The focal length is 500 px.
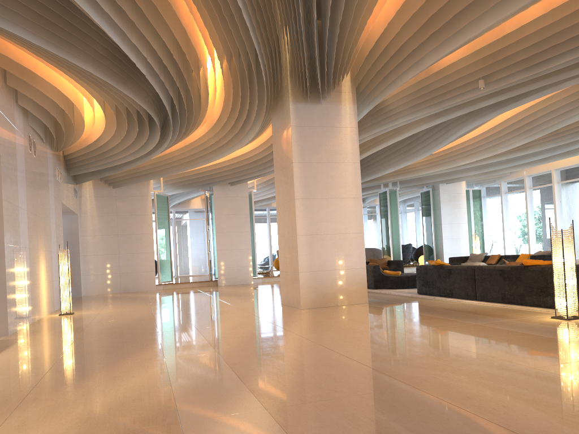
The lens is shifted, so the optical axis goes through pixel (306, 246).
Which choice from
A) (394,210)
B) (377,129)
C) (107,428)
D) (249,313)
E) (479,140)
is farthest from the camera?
(394,210)

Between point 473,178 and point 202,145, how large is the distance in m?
11.4

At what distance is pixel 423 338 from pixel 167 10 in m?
4.92

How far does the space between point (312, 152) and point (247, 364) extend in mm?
5125

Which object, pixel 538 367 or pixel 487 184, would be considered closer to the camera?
pixel 538 367

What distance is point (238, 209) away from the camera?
17.9 metres

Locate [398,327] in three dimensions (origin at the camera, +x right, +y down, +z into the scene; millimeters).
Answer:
(1083, 960, 5899)

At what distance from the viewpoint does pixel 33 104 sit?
885 cm

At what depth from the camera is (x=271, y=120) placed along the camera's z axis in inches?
421

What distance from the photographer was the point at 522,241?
19.9m

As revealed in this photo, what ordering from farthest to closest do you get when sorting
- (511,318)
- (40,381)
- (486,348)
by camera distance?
(511,318) > (486,348) > (40,381)

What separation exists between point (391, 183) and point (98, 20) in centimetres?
1605

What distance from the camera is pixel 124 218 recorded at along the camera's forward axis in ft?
55.6

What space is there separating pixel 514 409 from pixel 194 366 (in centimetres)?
265

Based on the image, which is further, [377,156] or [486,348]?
[377,156]

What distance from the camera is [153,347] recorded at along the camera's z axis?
5.43m

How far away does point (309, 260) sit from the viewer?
856 centimetres

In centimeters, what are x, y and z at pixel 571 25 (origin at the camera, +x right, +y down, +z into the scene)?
(360, -299, 681)

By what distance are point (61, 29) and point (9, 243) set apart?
129 inches

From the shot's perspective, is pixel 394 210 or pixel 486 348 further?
pixel 394 210

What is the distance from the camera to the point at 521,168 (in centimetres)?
1763

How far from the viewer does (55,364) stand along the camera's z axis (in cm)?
481

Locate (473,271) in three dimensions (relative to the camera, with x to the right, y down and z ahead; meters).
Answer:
(2.71, 0.42, 8.15)
